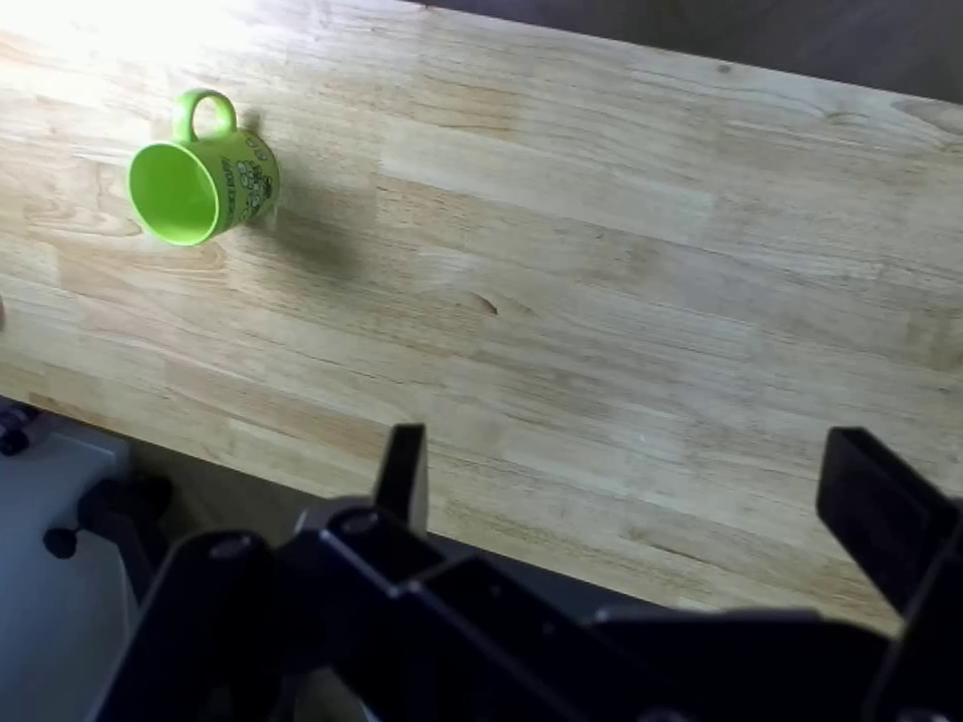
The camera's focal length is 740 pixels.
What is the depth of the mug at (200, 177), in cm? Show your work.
Physical span ≈ 12.4 cm
Endpoints: (143, 226), (254, 133)
Span in pixels = √((254 − 143)² + (226 − 133)²) = 145 px
Depth = focal length × physical span / span in pixels = 740 × 12.4 / 145 = 63.3 cm
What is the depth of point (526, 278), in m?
0.646
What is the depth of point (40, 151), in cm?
73.1
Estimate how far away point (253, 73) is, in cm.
63.4
